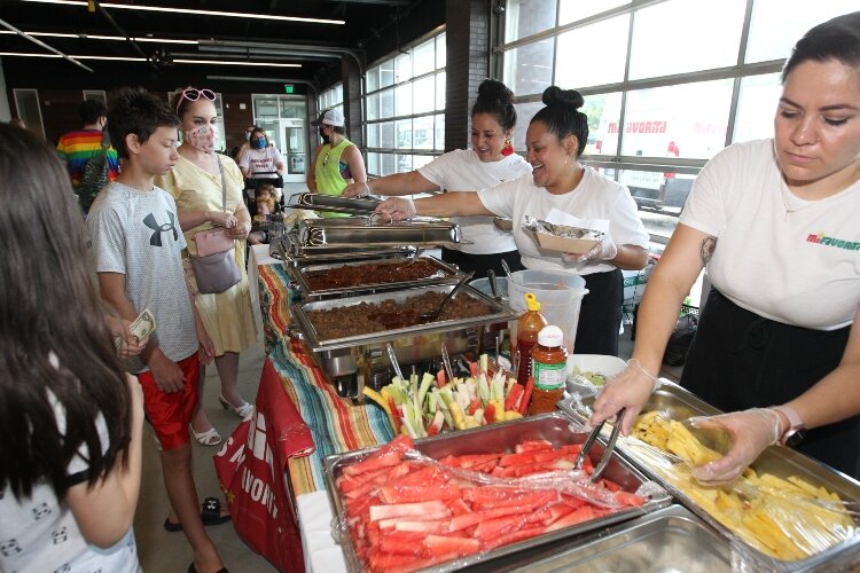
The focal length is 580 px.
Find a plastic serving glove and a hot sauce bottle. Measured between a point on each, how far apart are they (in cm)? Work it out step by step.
Plastic serving glove: at (744, 442), depth ~ 103.1 cm
Hot sauce bottle: at (548, 370), depth ~ 126.0 cm
Offset in the image plane ~ 31.5 cm
Depth offset = 126.0 - 103.1 = 22.9 cm
Total distance = sqrt(offset in the image plane**2 + depth offset**2) = sqrt(31.5**2 + 22.9**2) = 38.9 cm
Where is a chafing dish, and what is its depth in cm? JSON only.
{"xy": [406, 342], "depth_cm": 147.4}
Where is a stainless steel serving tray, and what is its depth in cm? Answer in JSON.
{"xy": [376, 287], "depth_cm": 184.9}
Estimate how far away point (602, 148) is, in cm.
376.9
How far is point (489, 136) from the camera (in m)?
2.385
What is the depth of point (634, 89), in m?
3.445
